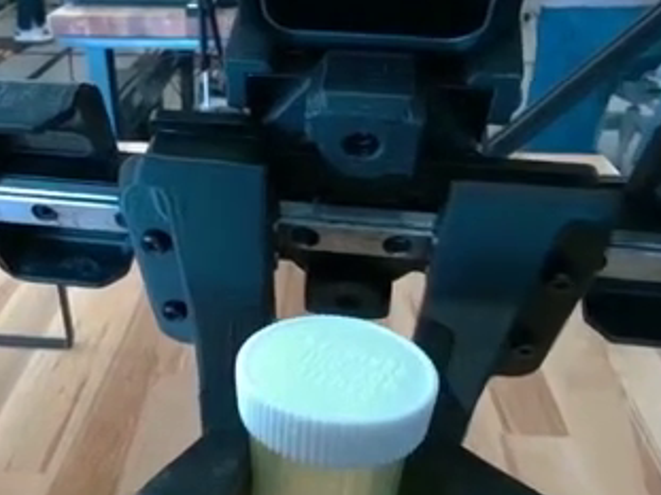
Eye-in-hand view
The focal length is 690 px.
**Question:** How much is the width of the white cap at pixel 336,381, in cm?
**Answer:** Maybe 2.7 cm.

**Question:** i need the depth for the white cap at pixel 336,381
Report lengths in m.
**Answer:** Depth: 0.094 m.

